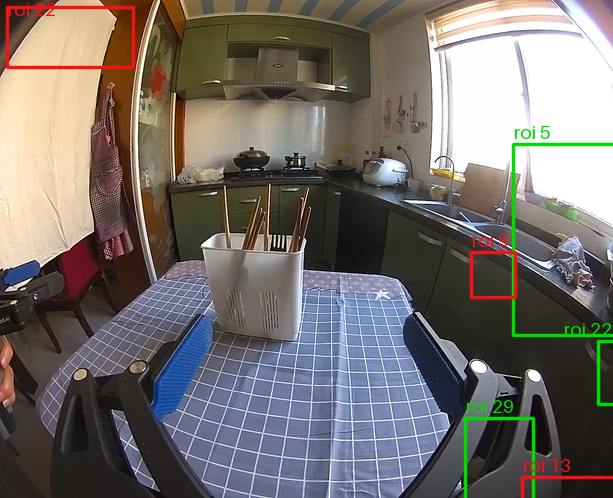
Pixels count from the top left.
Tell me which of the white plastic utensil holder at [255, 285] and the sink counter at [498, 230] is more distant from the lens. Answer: The sink counter
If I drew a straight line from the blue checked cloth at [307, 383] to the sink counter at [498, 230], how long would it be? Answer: 1023 millimeters
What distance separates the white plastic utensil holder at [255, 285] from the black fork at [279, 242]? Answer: 75 millimeters
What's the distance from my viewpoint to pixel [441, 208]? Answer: 1093 millimeters
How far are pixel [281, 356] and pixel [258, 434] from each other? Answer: 133 millimeters
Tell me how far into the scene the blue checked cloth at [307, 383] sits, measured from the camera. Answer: 281 millimeters
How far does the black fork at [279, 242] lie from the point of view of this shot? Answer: 348 millimeters
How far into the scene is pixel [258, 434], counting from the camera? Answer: 205 millimeters
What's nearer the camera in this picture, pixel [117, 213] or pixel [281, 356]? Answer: Pixel [281, 356]
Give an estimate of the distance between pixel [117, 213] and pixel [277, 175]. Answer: 1268 millimeters
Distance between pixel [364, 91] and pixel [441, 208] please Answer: 1428 millimeters
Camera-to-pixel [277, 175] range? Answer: 1867 millimeters
